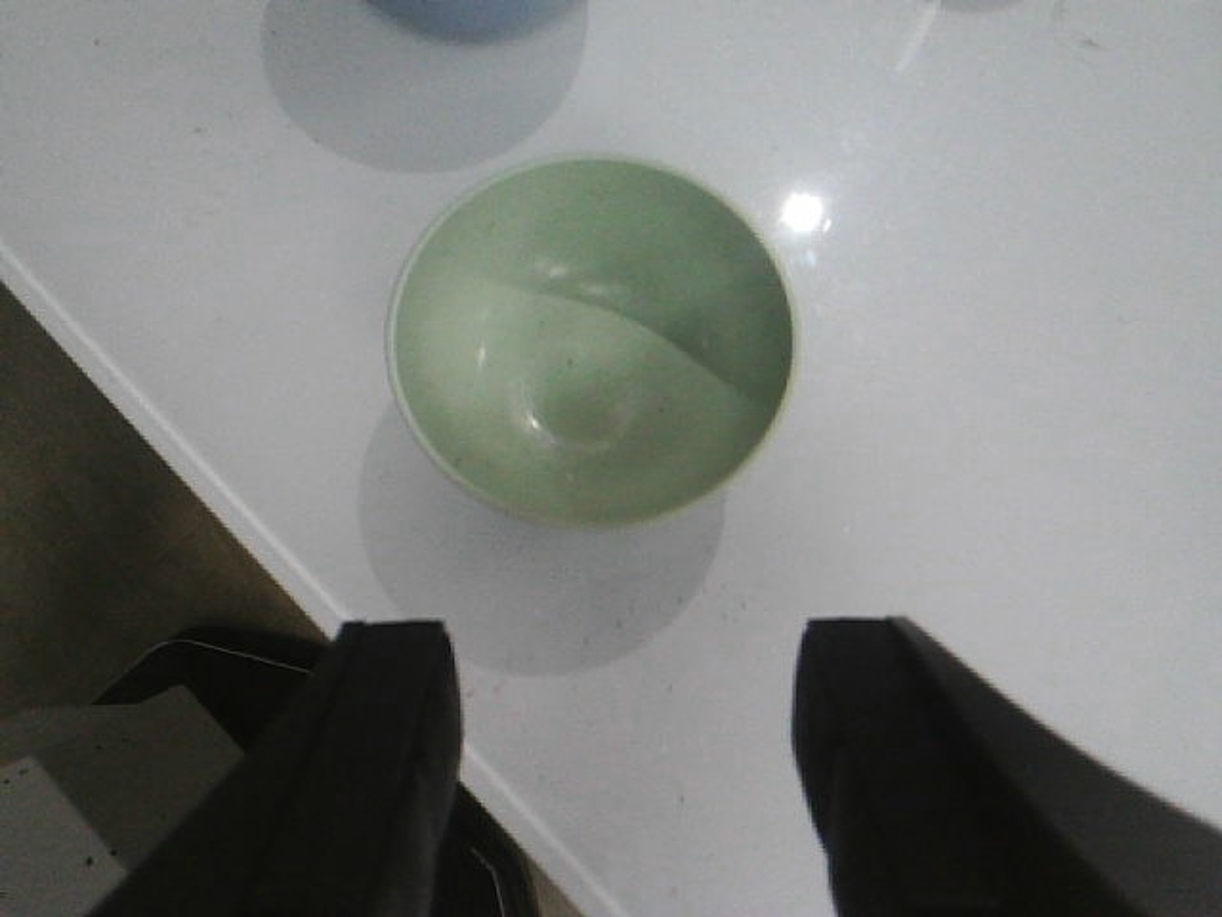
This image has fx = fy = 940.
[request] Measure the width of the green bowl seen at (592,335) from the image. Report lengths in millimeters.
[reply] 129 mm
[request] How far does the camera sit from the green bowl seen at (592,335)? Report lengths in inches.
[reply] 13.9 in
